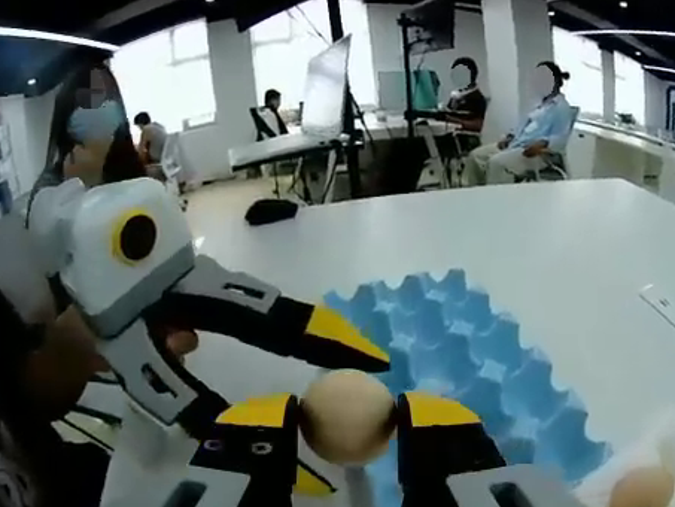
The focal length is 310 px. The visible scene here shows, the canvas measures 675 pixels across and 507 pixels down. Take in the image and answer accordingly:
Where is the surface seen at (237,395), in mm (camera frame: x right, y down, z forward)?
(-83, 118, 232)

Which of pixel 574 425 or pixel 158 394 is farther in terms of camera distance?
pixel 574 425

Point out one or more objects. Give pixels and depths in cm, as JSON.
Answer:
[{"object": "tan egg", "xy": [346, 416], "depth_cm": 10.0}, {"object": "blue egg tray", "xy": [483, 357], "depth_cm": 20.6}, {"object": "large round white table", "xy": [537, 237], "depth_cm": 41.3}]

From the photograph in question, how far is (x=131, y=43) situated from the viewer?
10.499 feet

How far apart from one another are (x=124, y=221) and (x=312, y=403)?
4.53 inches

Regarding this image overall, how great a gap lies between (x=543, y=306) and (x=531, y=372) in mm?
132

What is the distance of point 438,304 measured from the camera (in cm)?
25.7

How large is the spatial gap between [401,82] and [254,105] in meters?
2.123

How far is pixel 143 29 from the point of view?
306.5 cm

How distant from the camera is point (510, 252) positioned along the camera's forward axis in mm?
387

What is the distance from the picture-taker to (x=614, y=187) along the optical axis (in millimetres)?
614

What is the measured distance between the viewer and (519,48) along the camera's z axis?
2.874 metres

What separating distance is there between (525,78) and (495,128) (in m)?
0.922

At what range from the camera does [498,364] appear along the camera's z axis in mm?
185

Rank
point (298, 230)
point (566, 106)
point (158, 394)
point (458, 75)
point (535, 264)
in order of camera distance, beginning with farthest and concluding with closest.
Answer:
point (458, 75) > point (566, 106) > point (298, 230) > point (535, 264) > point (158, 394)

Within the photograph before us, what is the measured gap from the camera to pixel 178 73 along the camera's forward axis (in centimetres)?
364.9

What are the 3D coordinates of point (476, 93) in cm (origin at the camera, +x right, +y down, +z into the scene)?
(112.0, -130.2, 212.9)

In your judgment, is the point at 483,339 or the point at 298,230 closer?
the point at 483,339
